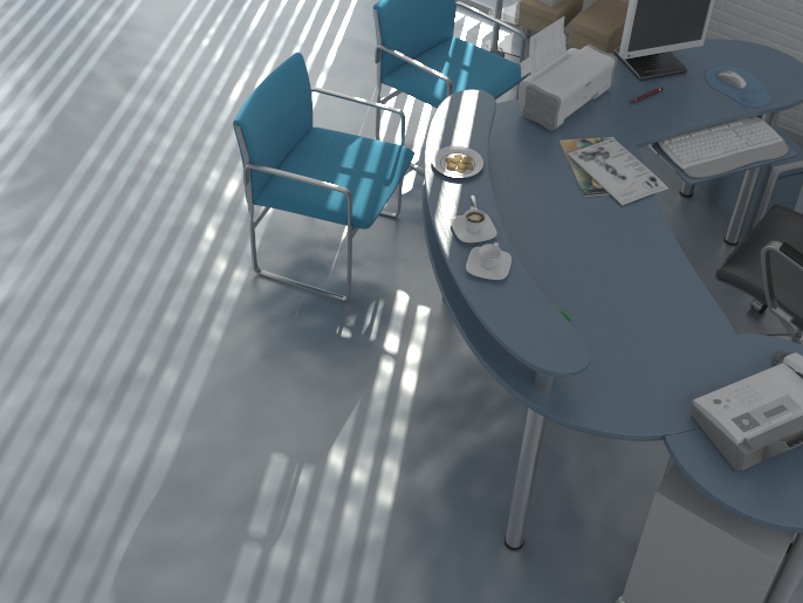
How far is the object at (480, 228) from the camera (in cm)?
296.8
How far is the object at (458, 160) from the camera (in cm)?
319.7
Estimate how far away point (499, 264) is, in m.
2.85
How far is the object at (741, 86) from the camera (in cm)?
401.4
